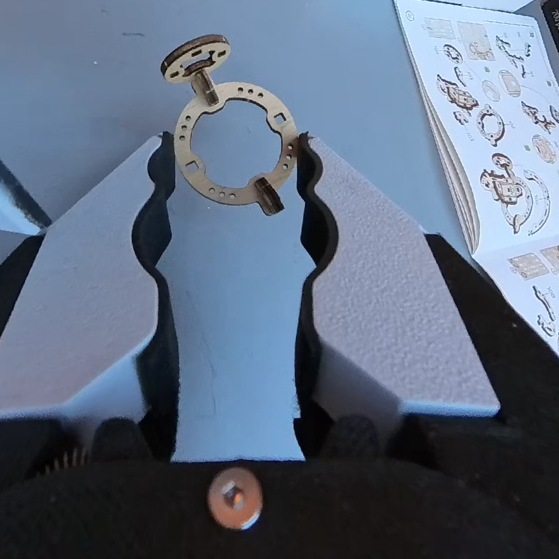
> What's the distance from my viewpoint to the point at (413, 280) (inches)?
3 in
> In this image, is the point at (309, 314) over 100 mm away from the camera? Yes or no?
no
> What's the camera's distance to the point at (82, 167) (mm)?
152 mm
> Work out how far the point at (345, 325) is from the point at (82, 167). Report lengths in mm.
118 mm
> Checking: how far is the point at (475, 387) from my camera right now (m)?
0.07 m
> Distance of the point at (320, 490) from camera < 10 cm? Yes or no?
yes
